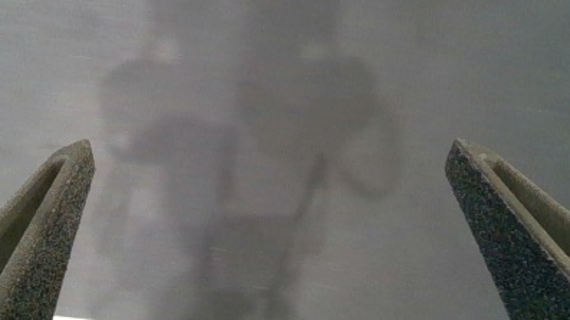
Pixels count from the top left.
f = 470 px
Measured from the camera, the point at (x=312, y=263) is 28.6 cm away.
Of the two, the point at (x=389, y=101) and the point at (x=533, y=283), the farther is the point at (x=389, y=101).
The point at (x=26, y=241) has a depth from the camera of 8.2 cm.
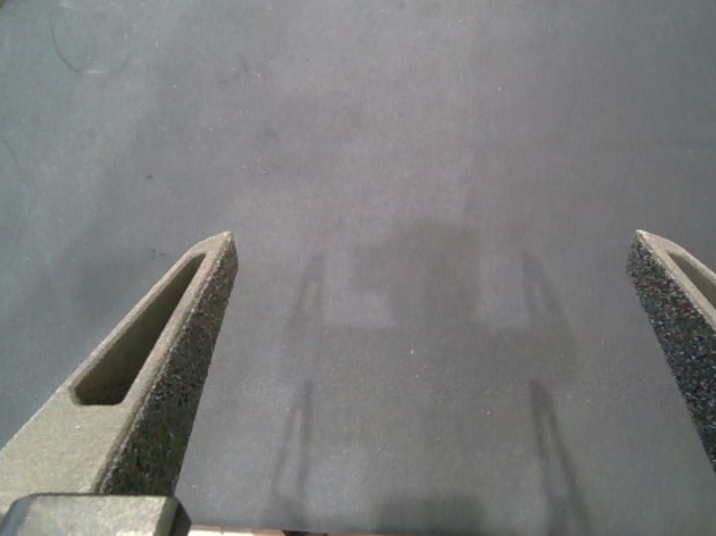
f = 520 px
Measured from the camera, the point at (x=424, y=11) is 30.8 cm away.
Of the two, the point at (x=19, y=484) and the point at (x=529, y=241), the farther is the point at (x=529, y=241).
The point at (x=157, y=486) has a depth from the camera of 8.3 cm.
